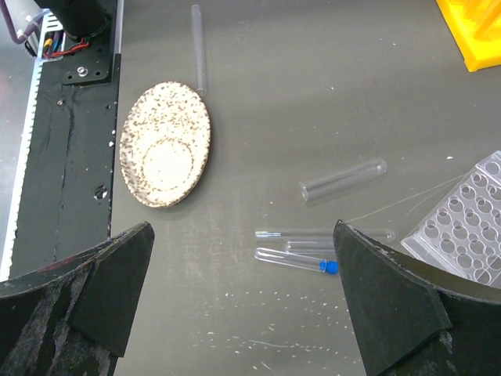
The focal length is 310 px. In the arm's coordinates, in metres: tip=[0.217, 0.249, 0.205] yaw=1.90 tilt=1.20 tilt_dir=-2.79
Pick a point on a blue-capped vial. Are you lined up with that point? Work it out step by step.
Blue-capped vial: at (296, 260)
Spot straight below the gripper: (256, 267)
Gap right in the image ~ 0.043 m
Gap up in the image ~ 0.006 m
Image right, in the arm's axes = (cos(yaw), sin(yaw)) = (cos(1.90), sin(1.90)) = (-0.323, 0.946)
Image up, in the arm's axes = (-sin(yaw), cos(yaw)) = (-0.946, -0.323)
Move = gap right * image right + gap up * image up = 0.043 * (-0.323, 0.946) + 0.006 * (-0.946, -0.323) = (-0.020, 0.039) m
Goal = tip + move = (0.217, 0.249) + (-0.020, 0.039) = (0.197, 0.288) m
Length of the move = sqrt((-0.020)**2 + 0.039**2) = 0.044 m
Lined up (within 0.02 m)? 0.044 >= 0.02, so no
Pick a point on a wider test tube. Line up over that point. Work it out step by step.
Wider test tube: at (343, 179)
Spot straight below the gripper: (256, 267)
Gap right in the image ~ 0.100 m
Gap up in the image ~ 0.096 m
Image right, in the arm's axes = (cos(yaw), sin(yaw)) = (cos(1.90), sin(1.90)) = (-0.323, 0.946)
Image up, in the arm's axes = (-sin(yaw), cos(yaw)) = (-0.946, -0.323)
Move = gap right * image right + gap up * image up = 0.100 * (-0.323, 0.946) + 0.096 * (-0.946, -0.323) = (-0.123, 0.064) m
Goal = tip + move = (0.217, 0.249) + (-0.123, 0.064) = (0.094, 0.313) m
Length of the move = sqrt((-0.123)**2 + 0.064**2) = 0.139 m
Lined up to begin with (within 0.02 m)? 0.139 >= 0.02, so no
